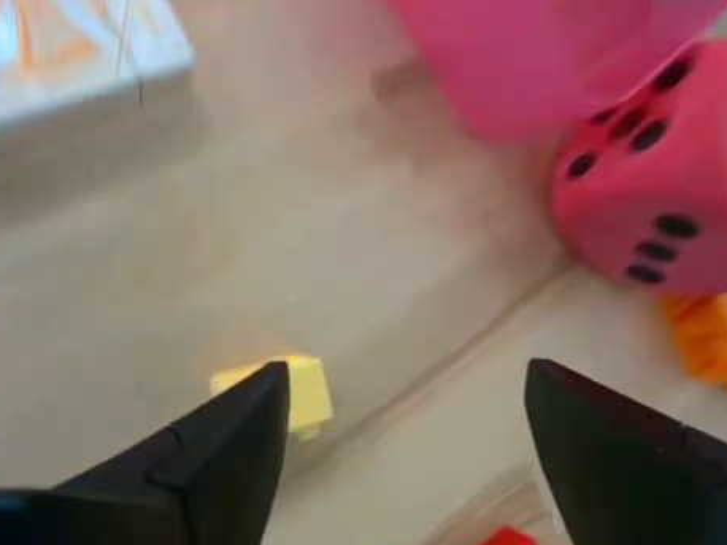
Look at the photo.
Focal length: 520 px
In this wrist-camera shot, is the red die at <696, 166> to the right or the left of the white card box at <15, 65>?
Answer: right
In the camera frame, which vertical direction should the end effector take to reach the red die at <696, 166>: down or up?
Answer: up
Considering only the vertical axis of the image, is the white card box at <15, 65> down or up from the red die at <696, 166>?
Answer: up
